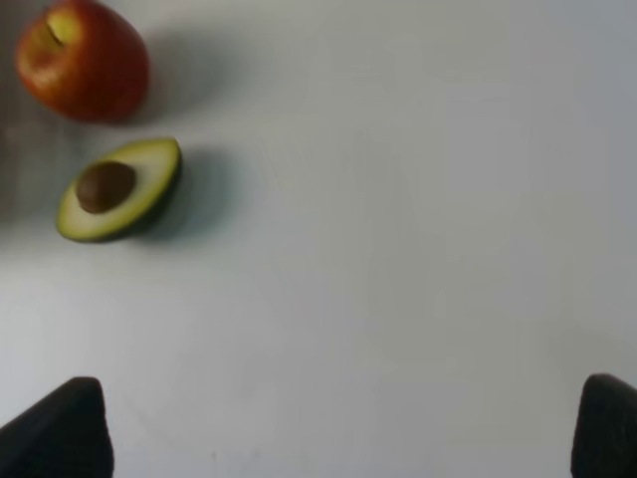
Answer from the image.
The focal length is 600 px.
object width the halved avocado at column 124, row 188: 0.053 m.
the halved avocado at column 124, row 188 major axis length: 0.093 m.
